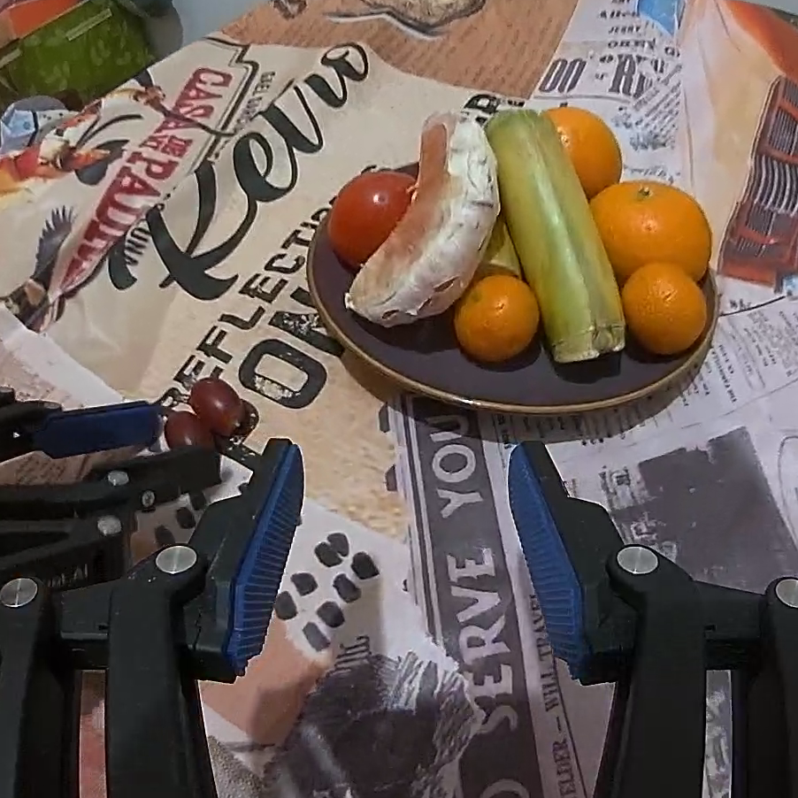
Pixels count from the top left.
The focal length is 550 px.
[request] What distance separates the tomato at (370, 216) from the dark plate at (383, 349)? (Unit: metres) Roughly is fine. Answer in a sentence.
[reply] The actual distance between the tomato at (370, 216) and the dark plate at (383, 349) is close to 0.06 m.
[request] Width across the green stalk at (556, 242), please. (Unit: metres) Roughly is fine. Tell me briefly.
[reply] The green stalk at (556, 242) has a width of 0.03 m.
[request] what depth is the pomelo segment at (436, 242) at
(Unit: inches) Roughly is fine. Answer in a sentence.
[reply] Relative to the camera, the pomelo segment at (436, 242) sits at a depth of 8 in.
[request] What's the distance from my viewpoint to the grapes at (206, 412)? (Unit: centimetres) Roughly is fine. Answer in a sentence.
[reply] Relative to the camera, the grapes at (206, 412) sits at a depth of 21 cm.
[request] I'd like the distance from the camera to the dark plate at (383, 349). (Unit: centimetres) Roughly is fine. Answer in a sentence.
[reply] The dark plate at (383, 349) lies at roughly 21 cm from the camera.
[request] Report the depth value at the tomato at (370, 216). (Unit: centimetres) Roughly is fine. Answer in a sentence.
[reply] The tomato at (370, 216) has a depth from the camera of 23 cm.
